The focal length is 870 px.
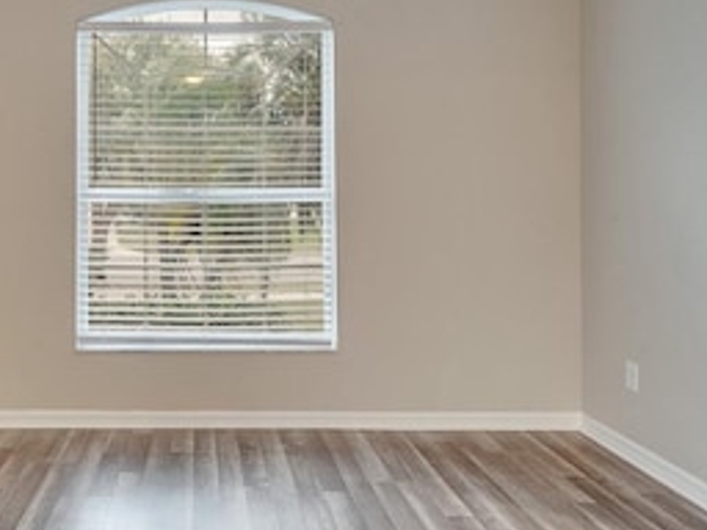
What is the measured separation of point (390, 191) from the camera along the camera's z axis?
15.3 feet

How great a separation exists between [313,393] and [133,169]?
153 cm

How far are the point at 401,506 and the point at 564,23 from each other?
8.83 ft

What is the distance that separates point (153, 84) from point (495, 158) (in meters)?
1.87

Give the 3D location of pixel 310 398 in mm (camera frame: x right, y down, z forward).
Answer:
(-255, 697, 4687)

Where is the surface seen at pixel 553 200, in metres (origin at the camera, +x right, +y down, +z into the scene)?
(1.02, -0.36, 4.83)

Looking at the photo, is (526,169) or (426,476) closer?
(426,476)

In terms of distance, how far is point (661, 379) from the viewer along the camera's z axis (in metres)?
4.11

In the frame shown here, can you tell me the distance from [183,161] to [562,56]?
82.1 inches

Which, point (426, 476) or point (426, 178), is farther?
point (426, 178)

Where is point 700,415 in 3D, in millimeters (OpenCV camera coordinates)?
(1329, 577, 3809)

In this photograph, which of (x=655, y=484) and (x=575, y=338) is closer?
(x=655, y=484)

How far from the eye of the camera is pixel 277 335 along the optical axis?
4.73 meters

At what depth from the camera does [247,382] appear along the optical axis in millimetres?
4635

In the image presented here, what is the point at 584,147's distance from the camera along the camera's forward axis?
4.78 metres

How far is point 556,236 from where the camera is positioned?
484 cm

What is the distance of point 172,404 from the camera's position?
457 centimetres

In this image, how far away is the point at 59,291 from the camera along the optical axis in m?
4.42

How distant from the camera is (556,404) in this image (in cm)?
491

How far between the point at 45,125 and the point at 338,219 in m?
1.63

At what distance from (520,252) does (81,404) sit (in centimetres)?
246
